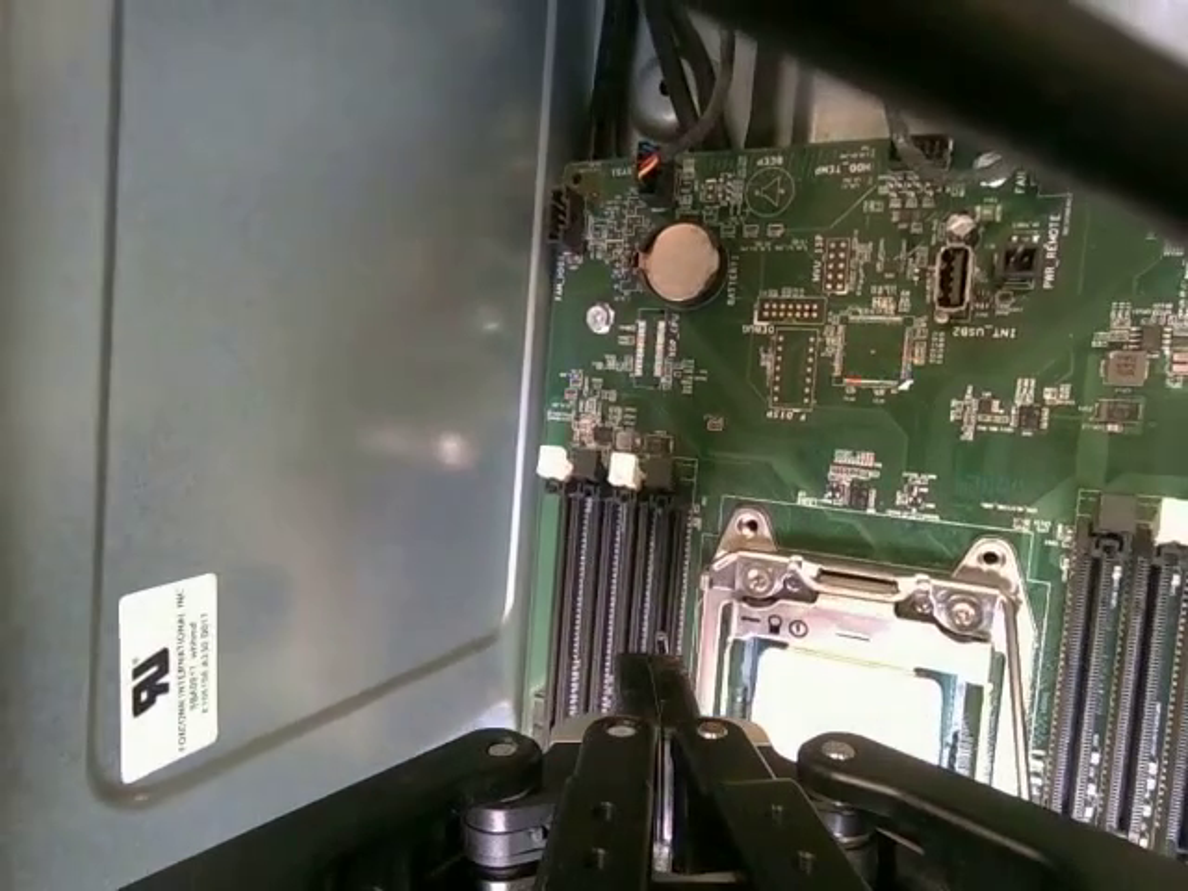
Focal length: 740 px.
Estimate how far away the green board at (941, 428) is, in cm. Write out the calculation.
Real size: about 15.1 cm
Opposite edges: (555, 267), (1153, 516)
Size in the image = sqrt((1153 - 555)^2 + (516 - 267)^2) = 648 px
Distance from the camera = focal length * real size / size in the image = 740 * 15.1 / 648 = 17.2 cm
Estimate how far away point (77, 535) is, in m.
0.101
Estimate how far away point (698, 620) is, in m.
0.190
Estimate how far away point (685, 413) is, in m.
0.193
